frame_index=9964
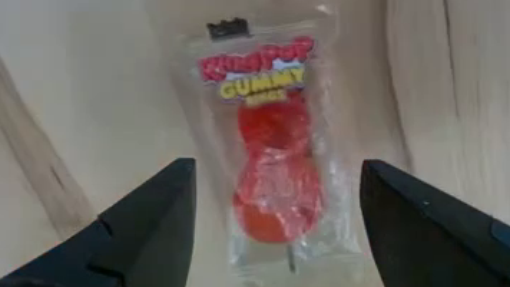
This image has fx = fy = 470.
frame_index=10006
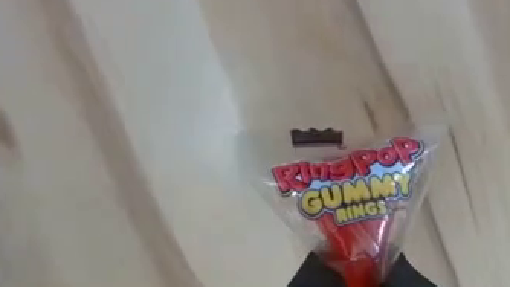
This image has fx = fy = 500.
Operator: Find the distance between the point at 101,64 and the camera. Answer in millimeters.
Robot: 195
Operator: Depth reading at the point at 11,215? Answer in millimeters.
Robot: 212
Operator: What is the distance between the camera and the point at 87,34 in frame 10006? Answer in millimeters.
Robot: 194
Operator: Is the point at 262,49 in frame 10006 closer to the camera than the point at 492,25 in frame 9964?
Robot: Nope.
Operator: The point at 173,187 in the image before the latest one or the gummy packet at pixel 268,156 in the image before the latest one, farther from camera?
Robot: gummy packet at pixel 268,156 in the image before the latest one
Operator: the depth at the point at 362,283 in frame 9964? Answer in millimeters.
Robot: 142
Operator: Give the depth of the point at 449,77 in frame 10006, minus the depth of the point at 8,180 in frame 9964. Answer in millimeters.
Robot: 28
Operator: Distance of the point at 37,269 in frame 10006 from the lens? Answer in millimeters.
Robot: 213
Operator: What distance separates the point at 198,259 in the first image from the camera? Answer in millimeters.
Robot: 145
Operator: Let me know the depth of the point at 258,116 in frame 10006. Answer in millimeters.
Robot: 184
